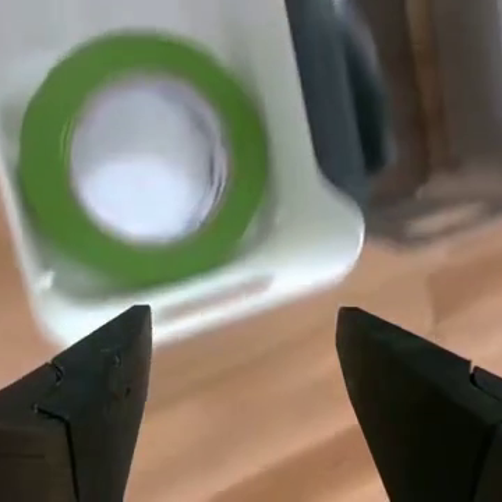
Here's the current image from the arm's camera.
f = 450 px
Estimate the distance from the camera to the green tape roll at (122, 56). A rough figure will do. Say it as you would aloud.
Answer: Eight inches
Right or left: which way to slide the gripper toward the green tape roll?
Answer: Left
Give the up/down error between the gripper's forward axis and the green tape roll, measured in the wrist camera view. A rough figure will do. Say it as you would aloud.
Answer: Three inches up
